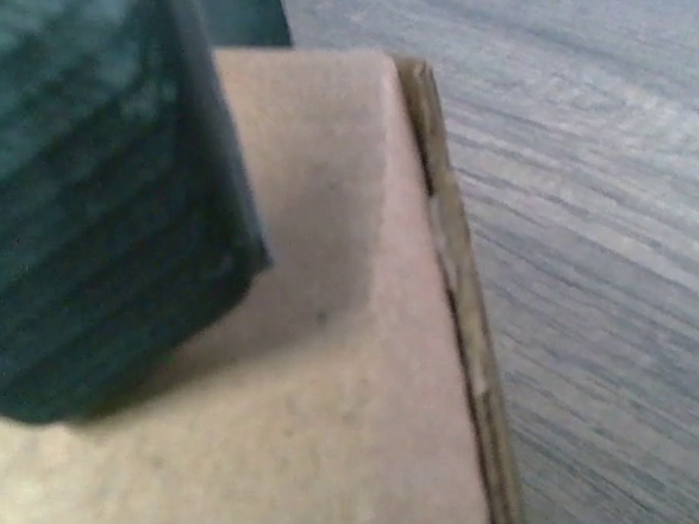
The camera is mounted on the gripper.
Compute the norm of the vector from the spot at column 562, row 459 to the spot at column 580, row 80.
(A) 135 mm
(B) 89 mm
A
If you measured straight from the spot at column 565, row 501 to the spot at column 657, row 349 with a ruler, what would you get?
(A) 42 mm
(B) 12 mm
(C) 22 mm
A
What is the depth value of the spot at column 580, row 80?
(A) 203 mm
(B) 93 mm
A
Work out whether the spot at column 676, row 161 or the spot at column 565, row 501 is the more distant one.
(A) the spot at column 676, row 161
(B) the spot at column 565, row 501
A
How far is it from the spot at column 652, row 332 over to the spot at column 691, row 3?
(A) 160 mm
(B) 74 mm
A
